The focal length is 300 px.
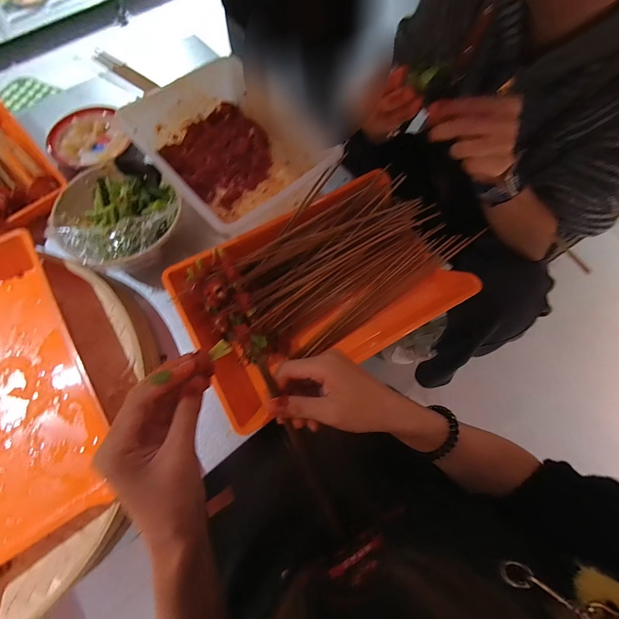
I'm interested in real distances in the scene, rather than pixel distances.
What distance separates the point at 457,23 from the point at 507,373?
1.325 metres

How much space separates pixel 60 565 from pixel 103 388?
196 mm

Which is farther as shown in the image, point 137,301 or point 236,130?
point 236,130

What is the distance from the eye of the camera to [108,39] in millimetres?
1523

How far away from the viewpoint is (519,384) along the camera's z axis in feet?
4.293

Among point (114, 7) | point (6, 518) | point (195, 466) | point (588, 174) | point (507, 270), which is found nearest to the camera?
point (195, 466)

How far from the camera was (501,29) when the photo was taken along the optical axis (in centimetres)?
39.4

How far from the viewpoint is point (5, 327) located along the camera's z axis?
1.399ft

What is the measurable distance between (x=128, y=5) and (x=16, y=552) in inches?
88.69

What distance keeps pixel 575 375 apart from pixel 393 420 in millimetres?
1352

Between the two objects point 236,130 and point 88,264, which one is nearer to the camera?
point 88,264

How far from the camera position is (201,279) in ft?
1.244

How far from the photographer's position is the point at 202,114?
57.2cm

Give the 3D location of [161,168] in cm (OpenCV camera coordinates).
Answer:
(-21.7, -20.7, 44.3)

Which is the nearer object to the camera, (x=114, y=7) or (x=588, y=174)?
(x=588, y=174)

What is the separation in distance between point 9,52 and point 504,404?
2800 millimetres

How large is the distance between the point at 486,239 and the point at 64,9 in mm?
2129

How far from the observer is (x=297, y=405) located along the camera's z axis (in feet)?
0.921

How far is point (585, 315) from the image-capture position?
118.2 cm

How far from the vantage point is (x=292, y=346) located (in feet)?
1.465

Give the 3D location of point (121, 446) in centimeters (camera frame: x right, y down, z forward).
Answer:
(-13.6, 9.9, 21.8)

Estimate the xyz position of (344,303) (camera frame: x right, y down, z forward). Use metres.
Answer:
(0.054, -0.009, 0.462)

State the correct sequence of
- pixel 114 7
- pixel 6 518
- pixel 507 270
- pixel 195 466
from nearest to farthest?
pixel 195 466 < pixel 6 518 < pixel 507 270 < pixel 114 7
